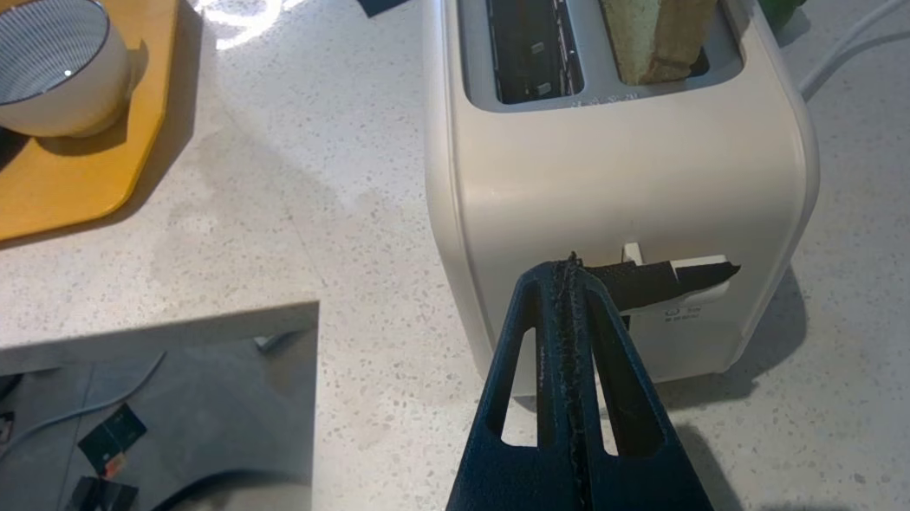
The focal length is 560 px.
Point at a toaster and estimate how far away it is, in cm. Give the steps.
Pixel: (614, 189)
Endpoints: (426, 190), (818, 190)
Size in pixels = 818 − 426 = 392 px
Physical size ≈ 12.1 cm
Distance from the camera = focal length × physical size ÷ size in pixels = 560 × 12.1 ÷ 392 = 17.3 cm
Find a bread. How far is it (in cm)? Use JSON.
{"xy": [659, 38], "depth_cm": 17.1}
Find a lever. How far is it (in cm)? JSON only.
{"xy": [666, 276], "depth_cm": 16.6}
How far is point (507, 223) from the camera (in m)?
0.171
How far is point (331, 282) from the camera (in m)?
0.362
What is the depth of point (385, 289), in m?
0.355
